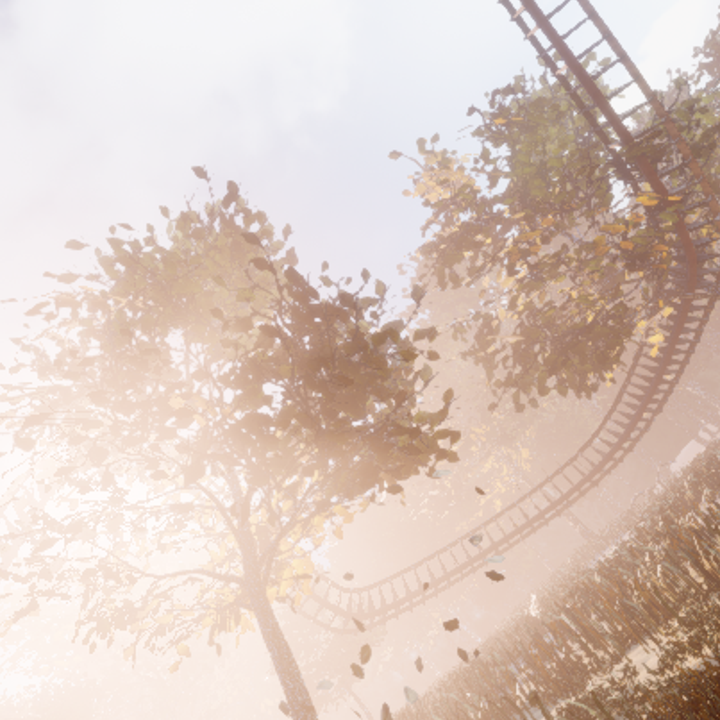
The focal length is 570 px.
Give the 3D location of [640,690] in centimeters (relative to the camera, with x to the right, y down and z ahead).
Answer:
(474, 563, 1127)

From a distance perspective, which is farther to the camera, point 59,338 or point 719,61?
point 719,61

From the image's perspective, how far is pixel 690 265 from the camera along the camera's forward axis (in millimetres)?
24429

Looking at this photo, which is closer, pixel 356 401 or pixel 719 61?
pixel 356 401

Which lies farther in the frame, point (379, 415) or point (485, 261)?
point (485, 261)

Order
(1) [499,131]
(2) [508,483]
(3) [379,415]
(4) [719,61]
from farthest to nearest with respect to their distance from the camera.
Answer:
1. (4) [719,61]
2. (2) [508,483]
3. (1) [499,131]
4. (3) [379,415]

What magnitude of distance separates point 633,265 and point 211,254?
51.0 feet

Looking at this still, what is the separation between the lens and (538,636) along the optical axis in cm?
2354

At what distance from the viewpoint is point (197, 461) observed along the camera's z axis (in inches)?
429

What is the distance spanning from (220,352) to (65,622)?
38.9 m

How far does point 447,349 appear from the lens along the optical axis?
6184 centimetres

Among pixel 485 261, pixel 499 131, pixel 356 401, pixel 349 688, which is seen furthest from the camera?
pixel 349 688

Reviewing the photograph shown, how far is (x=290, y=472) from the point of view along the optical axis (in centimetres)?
1211

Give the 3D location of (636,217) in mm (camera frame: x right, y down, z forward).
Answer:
(10351, -5548, 22603)

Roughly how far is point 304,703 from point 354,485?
5031mm

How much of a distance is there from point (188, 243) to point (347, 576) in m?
8.87

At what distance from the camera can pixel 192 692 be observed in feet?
179

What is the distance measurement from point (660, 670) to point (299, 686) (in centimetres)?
687

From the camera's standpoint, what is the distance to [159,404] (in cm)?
1071

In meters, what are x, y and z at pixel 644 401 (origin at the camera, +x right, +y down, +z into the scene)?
(15.29, 2.01, 33.87)

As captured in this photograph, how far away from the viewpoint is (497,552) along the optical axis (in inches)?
1519

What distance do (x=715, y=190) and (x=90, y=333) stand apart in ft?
79.4

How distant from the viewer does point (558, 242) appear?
243 feet
